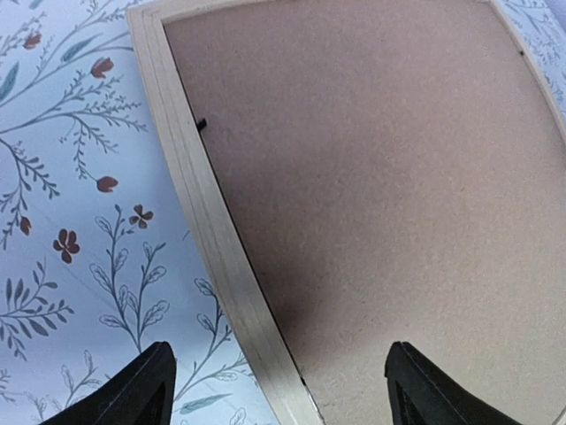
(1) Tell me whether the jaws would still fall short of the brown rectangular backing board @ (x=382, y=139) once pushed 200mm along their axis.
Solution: Nope.
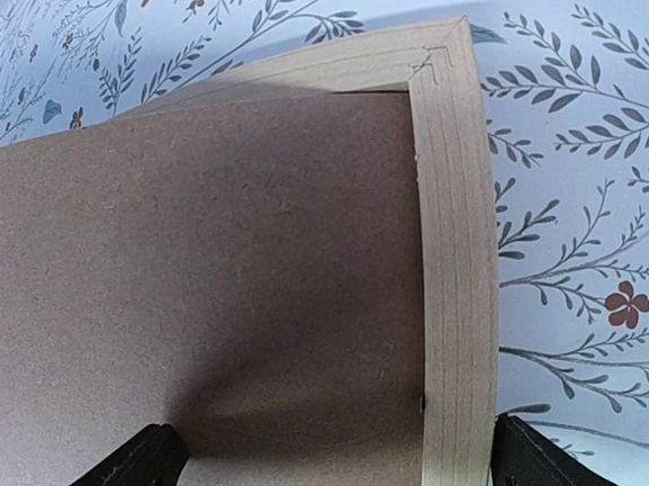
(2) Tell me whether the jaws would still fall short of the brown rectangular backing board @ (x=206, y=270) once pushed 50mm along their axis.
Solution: Nope.
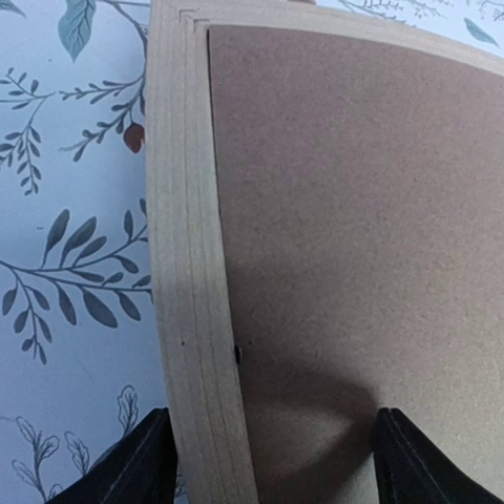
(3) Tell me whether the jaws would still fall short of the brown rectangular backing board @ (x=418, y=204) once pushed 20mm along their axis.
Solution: Yep.
